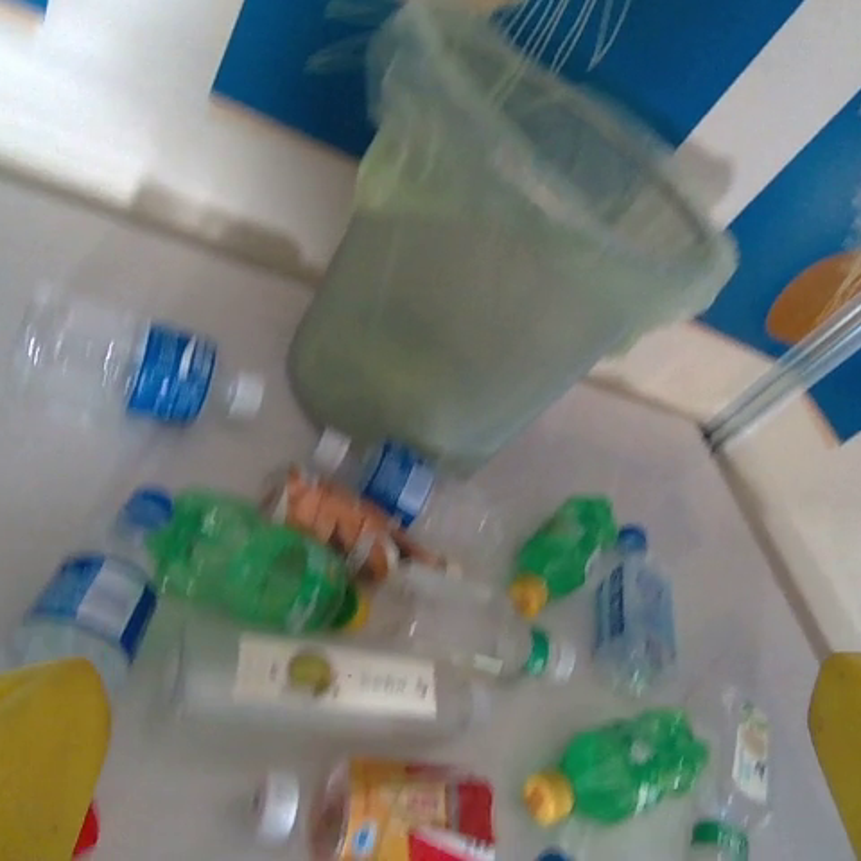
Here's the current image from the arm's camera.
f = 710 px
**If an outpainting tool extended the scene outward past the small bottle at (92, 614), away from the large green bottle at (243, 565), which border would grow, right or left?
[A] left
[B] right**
A

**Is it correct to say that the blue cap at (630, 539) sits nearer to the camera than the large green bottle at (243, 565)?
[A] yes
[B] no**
B

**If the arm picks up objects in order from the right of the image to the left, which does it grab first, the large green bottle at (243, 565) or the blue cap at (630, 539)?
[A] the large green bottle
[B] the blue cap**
B

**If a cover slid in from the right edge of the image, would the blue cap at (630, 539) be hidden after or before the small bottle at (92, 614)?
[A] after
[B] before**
B

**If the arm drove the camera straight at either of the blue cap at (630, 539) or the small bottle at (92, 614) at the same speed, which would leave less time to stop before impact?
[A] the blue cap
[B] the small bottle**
B

